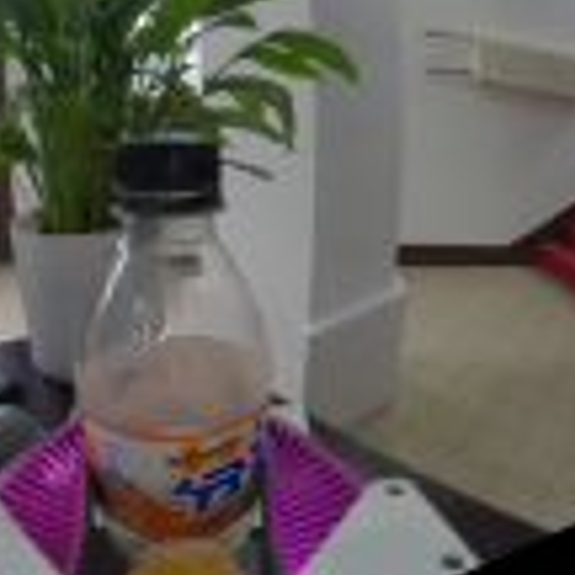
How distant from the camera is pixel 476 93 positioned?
249.5cm

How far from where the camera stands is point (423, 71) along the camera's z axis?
8.297ft

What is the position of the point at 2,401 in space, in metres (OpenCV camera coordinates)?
(-0.201, 0.091, 0.287)

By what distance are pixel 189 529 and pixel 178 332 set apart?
0.059 meters

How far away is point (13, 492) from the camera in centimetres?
8.7

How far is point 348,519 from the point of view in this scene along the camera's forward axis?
0.300ft

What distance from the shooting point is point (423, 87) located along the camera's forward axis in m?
2.562

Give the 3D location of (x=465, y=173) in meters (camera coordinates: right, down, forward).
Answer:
(1.137, -0.656, 2.674)

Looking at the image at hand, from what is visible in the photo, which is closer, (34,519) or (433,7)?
(34,519)

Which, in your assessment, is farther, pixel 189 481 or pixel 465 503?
pixel 465 503

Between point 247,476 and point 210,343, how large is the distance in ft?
0.137

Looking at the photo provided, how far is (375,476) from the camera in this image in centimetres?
30.9

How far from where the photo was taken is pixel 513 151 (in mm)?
2562

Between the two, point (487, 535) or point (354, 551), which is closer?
point (354, 551)

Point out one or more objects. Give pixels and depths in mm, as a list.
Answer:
- upright bottle (178, 385): 102 mm

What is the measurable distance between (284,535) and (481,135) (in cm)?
292.6

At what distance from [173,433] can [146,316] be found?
0.092 ft

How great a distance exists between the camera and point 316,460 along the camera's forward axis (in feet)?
0.387
